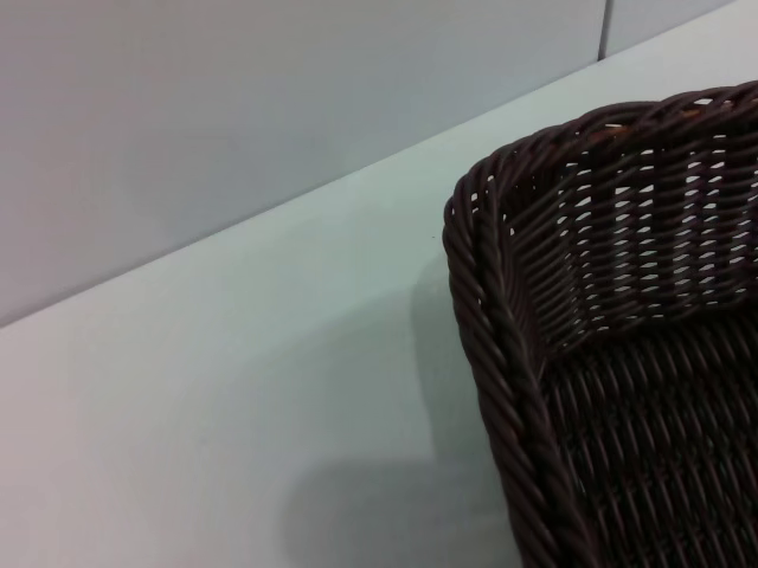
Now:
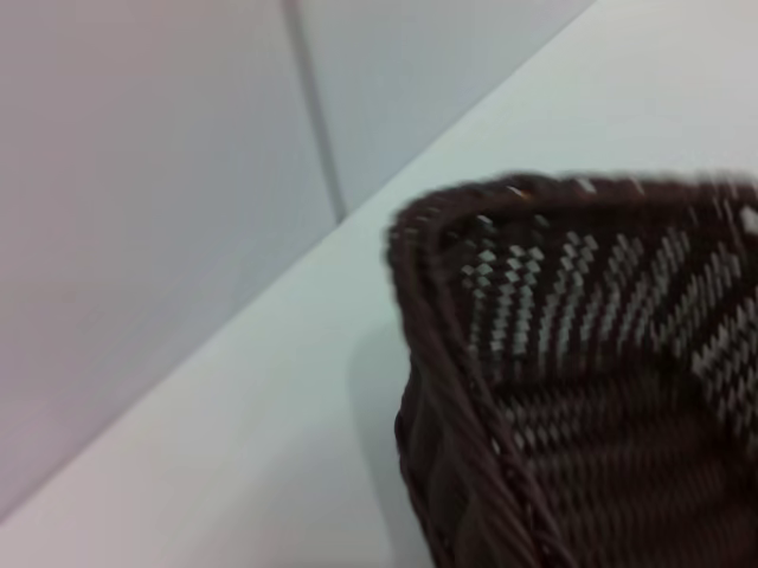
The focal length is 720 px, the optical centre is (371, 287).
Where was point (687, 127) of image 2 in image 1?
out of view
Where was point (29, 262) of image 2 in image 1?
out of view
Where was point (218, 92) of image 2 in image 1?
out of view
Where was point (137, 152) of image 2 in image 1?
out of view
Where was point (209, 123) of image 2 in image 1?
out of view
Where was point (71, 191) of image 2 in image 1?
out of view
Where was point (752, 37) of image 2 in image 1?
out of view
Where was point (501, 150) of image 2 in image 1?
out of view
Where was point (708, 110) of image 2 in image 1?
out of view
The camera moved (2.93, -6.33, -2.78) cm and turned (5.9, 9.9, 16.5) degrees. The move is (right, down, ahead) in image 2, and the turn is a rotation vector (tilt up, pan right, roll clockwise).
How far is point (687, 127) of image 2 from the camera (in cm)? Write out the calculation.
Same point in image 1: out of view, so can't triangulate
Depth by eye ≈ 53.5 cm
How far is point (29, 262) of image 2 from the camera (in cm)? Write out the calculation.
Same point in image 1: out of view, so can't triangulate
Depth by eye ≈ 33.9 cm
